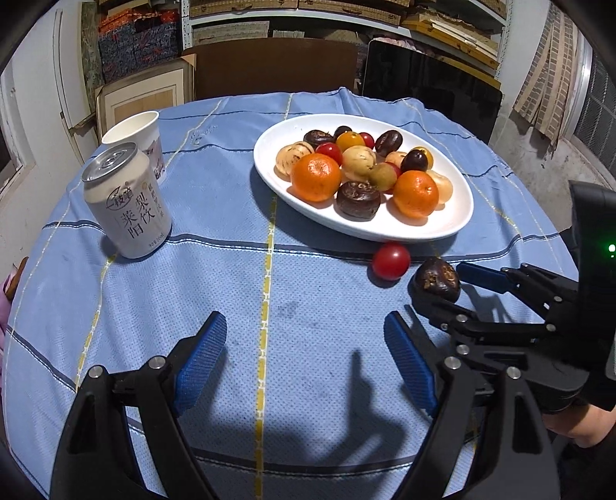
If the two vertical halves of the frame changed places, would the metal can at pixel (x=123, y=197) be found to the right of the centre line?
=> yes
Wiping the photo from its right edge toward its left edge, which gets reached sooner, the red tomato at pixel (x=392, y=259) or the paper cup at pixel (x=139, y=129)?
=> the red tomato
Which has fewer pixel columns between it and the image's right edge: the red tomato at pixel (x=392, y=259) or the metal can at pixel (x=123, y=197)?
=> the red tomato
